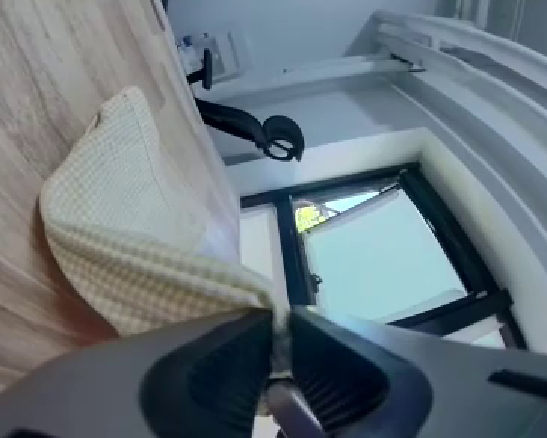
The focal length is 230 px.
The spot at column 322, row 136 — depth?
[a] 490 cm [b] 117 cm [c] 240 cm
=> [b] 117 cm
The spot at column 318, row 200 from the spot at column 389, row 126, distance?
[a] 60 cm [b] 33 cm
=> [a] 60 cm
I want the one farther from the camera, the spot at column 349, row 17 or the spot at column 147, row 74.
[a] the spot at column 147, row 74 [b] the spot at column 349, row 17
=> [b] the spot at column 349, row 17
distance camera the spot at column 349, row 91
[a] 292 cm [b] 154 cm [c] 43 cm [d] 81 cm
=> [b] 154 cm
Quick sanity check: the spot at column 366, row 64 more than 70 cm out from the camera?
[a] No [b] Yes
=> [b] Yes
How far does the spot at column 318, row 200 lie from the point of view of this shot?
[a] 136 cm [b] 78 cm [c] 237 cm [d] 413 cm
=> [a] 136 cm
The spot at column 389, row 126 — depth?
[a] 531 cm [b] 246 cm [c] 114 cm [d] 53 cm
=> [c] 114 cm
